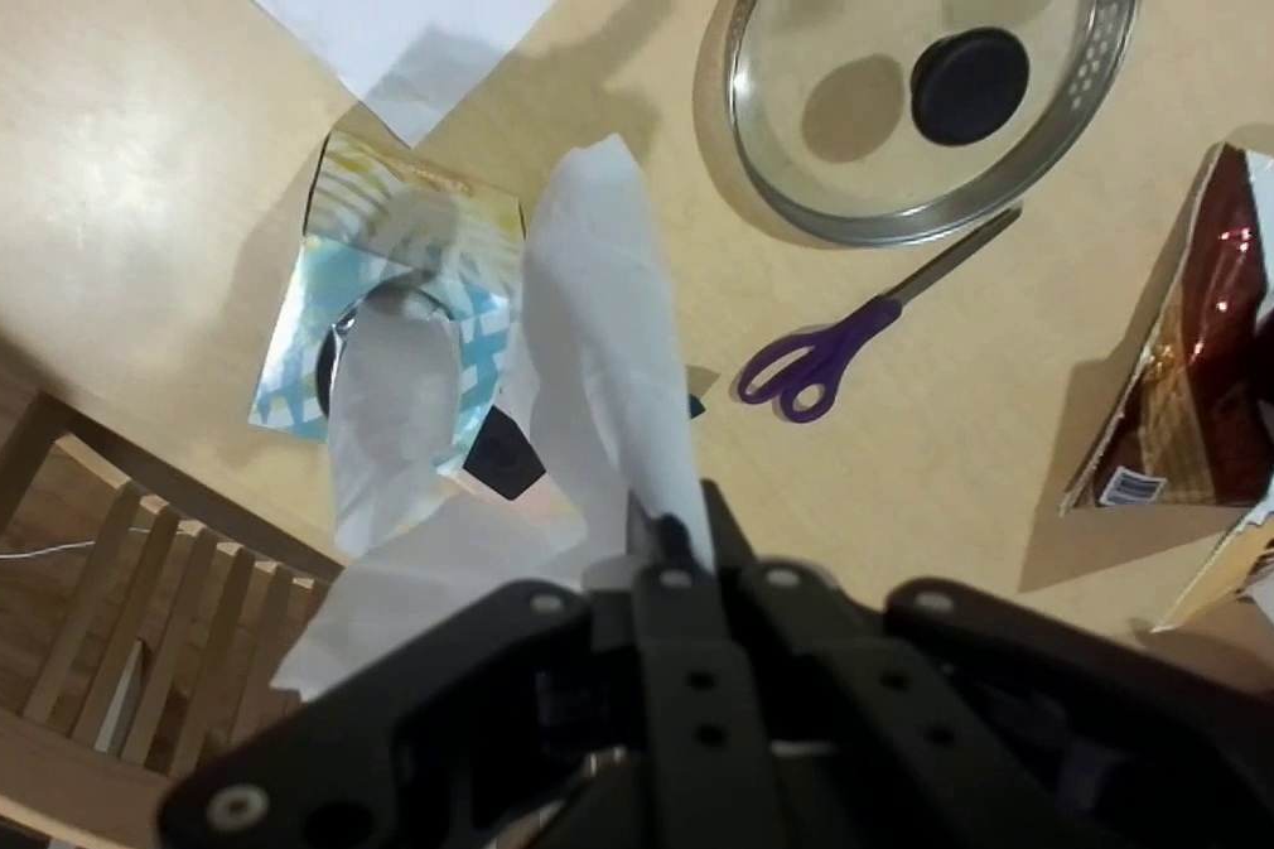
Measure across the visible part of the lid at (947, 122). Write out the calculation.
Real size ~ 19.4 cm
Edges: (732, 122), (1086, 122)
Size in pixels = 1086 - 732 = 354 px
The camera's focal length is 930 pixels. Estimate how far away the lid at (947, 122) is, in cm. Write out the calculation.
Depth = focal length * real size / size in pixels = 930 * 19.4 / 354 = 51.0 cm
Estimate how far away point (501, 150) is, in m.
0.520
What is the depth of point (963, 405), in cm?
65.8
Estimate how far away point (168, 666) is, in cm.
89.9
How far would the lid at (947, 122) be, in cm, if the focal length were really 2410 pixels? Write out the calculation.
Depth = focal length * real size / size in pixels = 2410 * 19.4 / 354 = 132.1 cm
